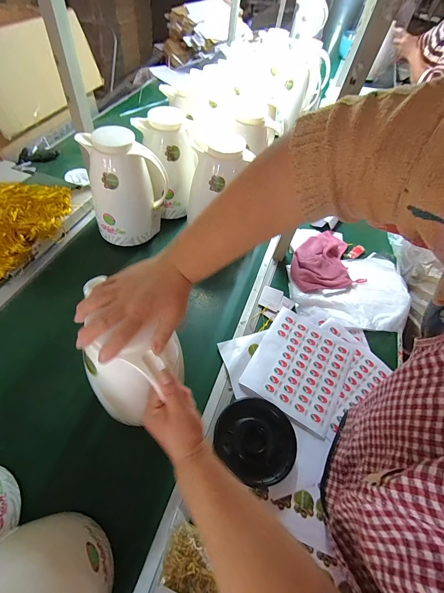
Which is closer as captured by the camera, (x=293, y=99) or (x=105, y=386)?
(x=105, y=386)

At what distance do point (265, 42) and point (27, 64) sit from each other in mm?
946

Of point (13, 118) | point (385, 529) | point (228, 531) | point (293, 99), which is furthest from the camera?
point (293, 99)

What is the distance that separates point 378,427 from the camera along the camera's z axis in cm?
30.7

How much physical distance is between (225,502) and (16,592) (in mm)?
199

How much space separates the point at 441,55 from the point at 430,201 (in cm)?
231.3

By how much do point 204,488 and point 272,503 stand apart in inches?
8.71

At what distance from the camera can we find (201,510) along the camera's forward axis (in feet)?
0.869

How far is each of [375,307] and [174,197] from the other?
61.5cm

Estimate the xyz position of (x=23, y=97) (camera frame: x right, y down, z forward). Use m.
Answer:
(-0.643, -0.633, 0.863)

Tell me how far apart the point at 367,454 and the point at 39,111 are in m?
1.282

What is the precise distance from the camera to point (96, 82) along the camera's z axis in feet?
3.832

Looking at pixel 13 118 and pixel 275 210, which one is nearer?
pixel 275 210

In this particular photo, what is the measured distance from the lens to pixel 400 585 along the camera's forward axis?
20.1 centimetres

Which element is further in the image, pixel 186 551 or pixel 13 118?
pixel 13 118

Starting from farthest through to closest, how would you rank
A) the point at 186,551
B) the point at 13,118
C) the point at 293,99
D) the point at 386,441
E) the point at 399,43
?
the point at 399,43 > the point at 293,99 > the point at 13,118 > the point at 186,551 > the point at 386,441

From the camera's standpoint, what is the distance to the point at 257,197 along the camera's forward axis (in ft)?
0.903

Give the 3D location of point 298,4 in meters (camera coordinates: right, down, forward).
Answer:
(0.528, -2.053, 2.099)

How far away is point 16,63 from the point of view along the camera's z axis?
824 millimetres

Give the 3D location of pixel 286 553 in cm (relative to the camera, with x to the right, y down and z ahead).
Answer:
(6.2, 24.9, 25.2)

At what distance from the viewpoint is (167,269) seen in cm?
31.6

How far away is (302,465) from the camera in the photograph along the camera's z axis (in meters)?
0.472

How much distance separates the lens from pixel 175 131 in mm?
673
